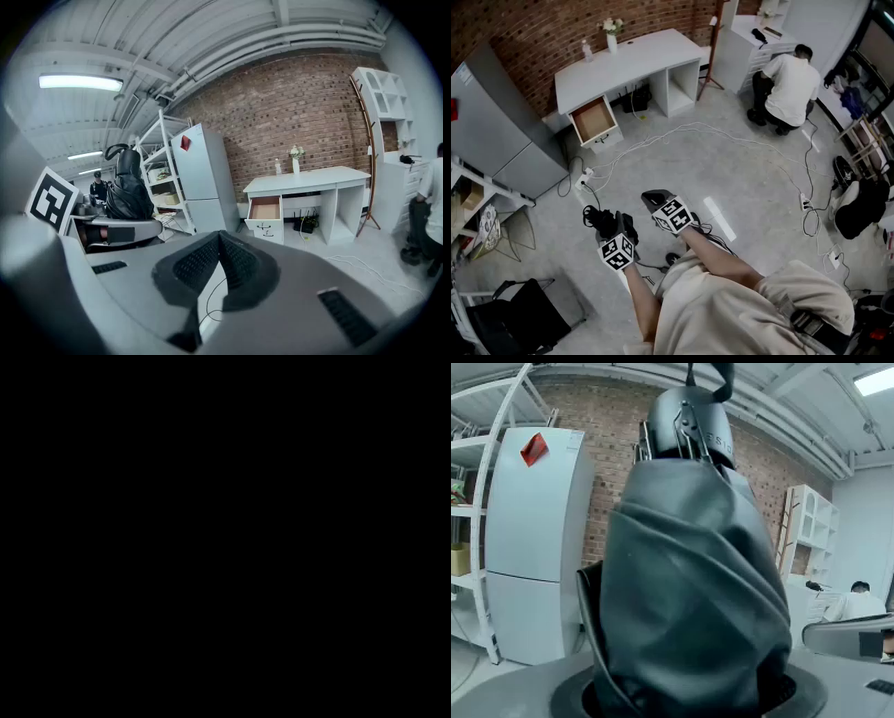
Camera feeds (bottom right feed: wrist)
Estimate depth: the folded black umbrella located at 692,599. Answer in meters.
0.06 metres.
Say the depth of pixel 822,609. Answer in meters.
1.29 metres.
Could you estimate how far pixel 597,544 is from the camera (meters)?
1.37 metres.
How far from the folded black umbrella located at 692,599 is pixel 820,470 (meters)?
3.34 metres.
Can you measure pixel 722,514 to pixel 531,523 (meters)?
1.00 metres.
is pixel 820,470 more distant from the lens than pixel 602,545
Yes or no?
Yes.
